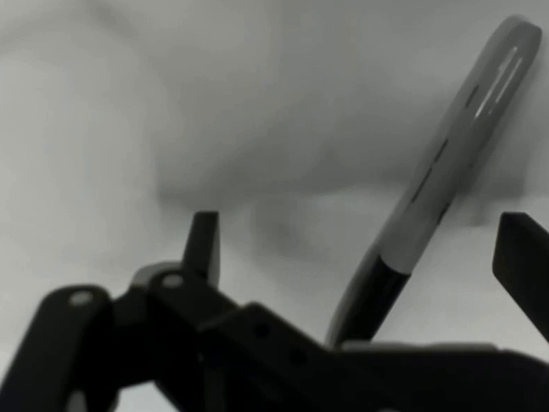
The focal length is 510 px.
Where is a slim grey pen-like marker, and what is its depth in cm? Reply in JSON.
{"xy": [505, 58], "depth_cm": 15.5}
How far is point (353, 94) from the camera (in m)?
0.163
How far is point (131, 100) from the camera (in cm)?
16.6
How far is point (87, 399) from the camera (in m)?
0.092
